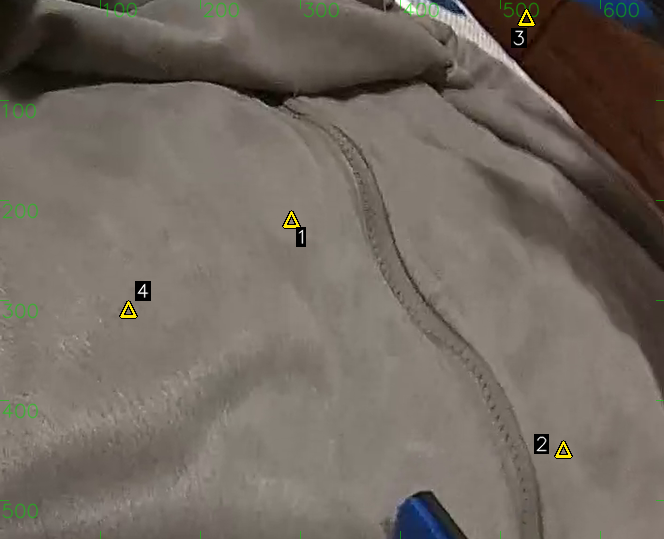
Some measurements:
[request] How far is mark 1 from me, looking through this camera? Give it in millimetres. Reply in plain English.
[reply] In camera coordinates, mark 1 has a depth of 171 millimeters.
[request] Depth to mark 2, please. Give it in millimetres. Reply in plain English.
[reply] Along the camera's viewing axis, mark 2 is 159 millimeters out.
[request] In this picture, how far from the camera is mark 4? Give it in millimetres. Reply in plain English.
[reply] The camera depth at mark 4 is 120 millimeters.
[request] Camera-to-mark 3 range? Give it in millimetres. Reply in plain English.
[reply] The distance between the lens and mark 3 is 820 millimeters.
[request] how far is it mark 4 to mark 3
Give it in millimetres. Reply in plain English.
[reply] distance from mark 4 to mark 3 is roughly 889 millimeters
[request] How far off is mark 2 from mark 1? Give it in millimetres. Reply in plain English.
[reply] The distance of mark 1 from mark 2 is about 106 millimeters.
